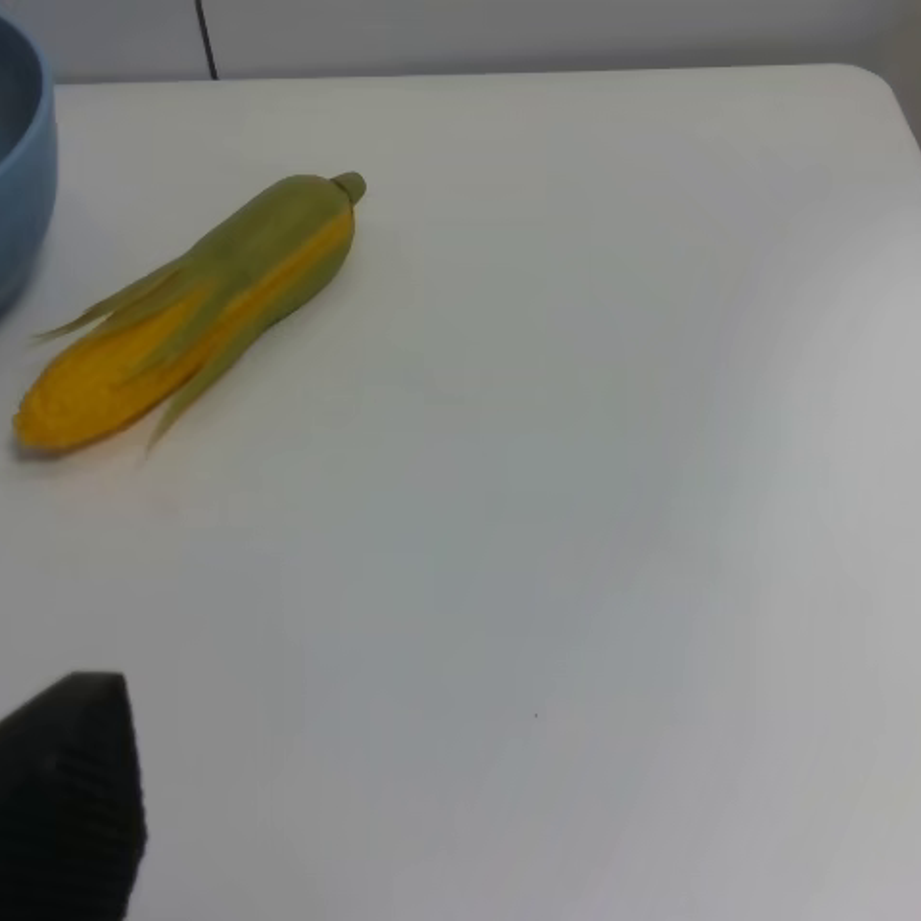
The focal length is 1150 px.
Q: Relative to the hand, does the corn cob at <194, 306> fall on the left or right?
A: left
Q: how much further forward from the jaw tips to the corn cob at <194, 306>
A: 372 millimetres
